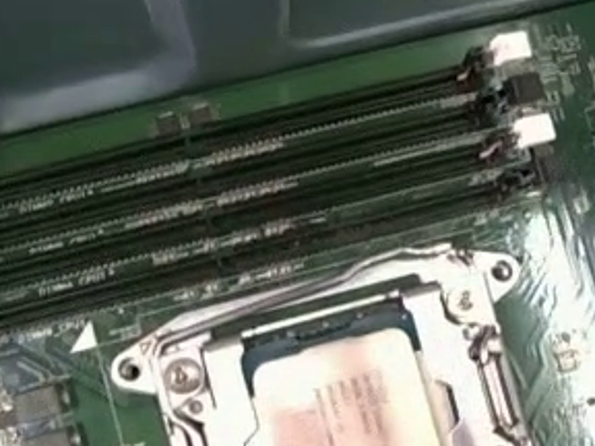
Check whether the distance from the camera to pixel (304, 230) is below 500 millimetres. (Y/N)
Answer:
Y
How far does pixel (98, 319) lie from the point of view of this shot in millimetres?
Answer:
199 millimetres from the camera.
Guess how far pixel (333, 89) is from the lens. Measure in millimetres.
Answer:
Approximately 211 millimetres.
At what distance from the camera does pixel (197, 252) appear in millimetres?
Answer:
It's 202 millimetres away.
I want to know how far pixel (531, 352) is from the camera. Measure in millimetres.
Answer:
Approximately 200 millimetres.
